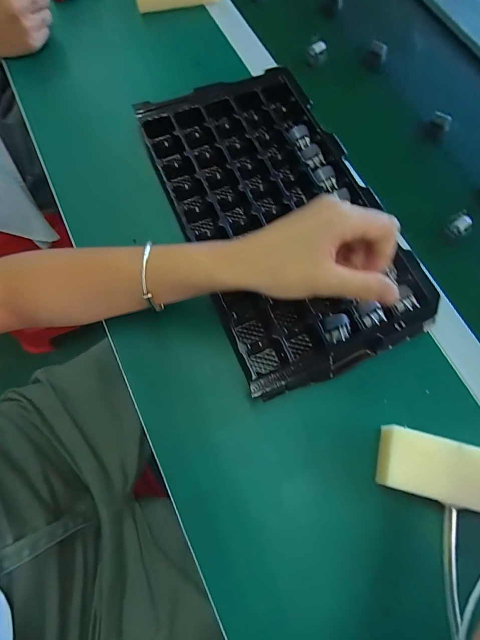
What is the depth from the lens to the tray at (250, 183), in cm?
37.5
